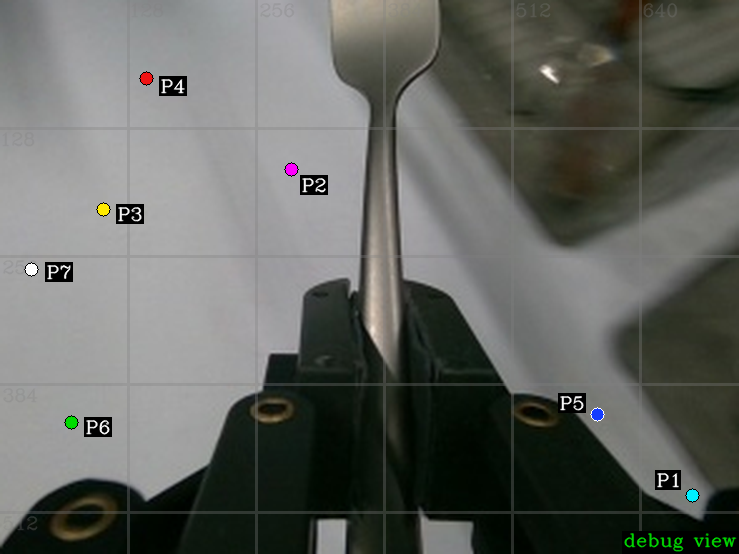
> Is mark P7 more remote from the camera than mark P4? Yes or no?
no
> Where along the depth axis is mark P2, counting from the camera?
20.9 cm
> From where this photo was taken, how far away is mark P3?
19.9 cm
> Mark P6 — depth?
16.6 cm
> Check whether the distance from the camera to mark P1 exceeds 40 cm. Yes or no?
no
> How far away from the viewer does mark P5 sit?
17.7 cm
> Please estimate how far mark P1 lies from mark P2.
16.9 cm
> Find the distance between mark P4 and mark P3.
6.5 cm
